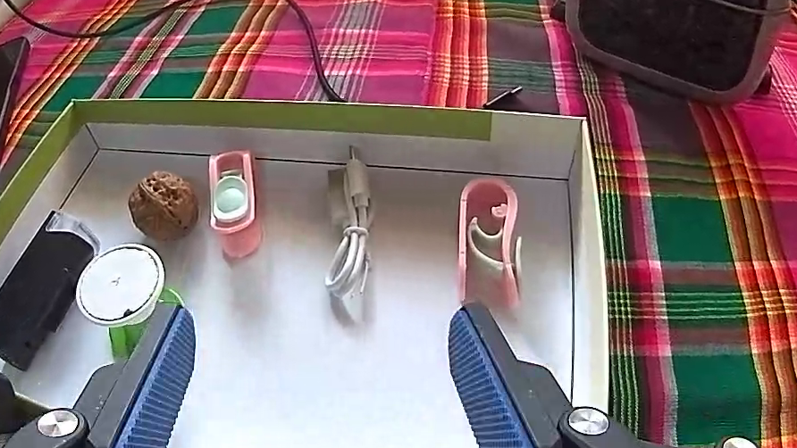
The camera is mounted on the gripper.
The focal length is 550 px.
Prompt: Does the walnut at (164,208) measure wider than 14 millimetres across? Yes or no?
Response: yes

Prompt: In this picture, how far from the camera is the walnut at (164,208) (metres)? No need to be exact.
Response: 0.22 metres

